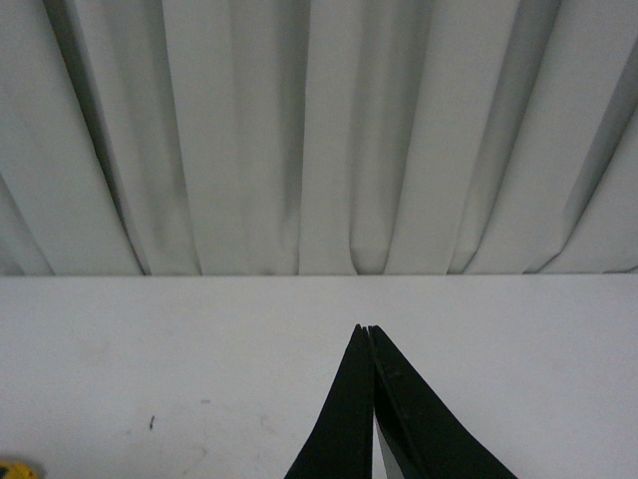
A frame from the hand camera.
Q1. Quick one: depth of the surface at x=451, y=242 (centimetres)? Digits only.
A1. 54

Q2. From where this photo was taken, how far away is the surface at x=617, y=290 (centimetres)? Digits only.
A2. 58

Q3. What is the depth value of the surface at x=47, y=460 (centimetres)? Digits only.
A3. 36

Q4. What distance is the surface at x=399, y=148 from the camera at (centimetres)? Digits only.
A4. 47

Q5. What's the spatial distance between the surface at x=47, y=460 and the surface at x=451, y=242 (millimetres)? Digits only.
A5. 506

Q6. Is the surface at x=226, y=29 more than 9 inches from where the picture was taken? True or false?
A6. true

